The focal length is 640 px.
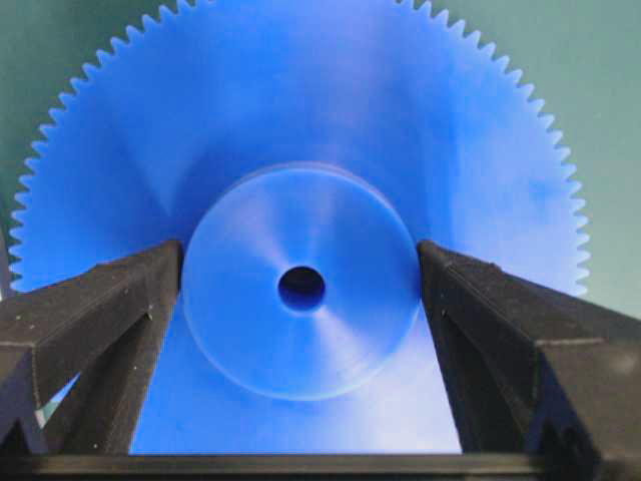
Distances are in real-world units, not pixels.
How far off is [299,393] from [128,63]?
92 mm

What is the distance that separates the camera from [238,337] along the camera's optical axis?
0.158 metres

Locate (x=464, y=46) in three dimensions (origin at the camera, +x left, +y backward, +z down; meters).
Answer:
(-0.038, -0.155, -0.046)

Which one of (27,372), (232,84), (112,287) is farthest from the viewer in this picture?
(232,84)

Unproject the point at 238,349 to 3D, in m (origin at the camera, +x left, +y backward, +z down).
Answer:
(0.017, -0.159, 0.028)

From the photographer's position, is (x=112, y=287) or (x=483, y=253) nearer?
(x=112, y=287)

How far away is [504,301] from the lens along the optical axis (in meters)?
0.114

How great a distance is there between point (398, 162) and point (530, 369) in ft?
0.262

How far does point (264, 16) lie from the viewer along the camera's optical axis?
151mm

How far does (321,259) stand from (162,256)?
3.7 centimetres

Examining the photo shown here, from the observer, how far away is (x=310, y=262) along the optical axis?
152 millimetres

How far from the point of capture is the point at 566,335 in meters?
0.095

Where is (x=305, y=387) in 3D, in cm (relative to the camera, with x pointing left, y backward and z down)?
(0.1, -16.1, 3.8)

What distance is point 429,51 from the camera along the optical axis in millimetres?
155

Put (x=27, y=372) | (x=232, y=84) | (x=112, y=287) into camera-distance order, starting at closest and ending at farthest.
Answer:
(x=27, y=372), (x=112, y=287), (x=232, y=84)

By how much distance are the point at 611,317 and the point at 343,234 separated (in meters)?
0.064

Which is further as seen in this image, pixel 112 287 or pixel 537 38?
pixel 537 38

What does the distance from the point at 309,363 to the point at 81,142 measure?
79 mm

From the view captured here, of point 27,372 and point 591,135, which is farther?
point 591,135

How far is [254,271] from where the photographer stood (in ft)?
0.503

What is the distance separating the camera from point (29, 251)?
0.166 meters

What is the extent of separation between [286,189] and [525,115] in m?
0.064

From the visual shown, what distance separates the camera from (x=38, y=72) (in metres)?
0.169
